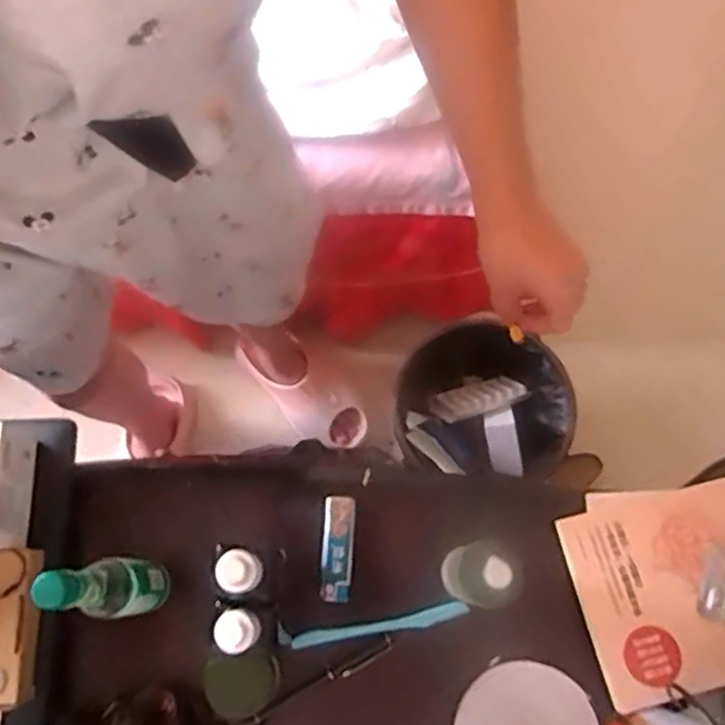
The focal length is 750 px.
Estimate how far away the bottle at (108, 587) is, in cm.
50.0
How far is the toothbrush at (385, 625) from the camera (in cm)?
59.6
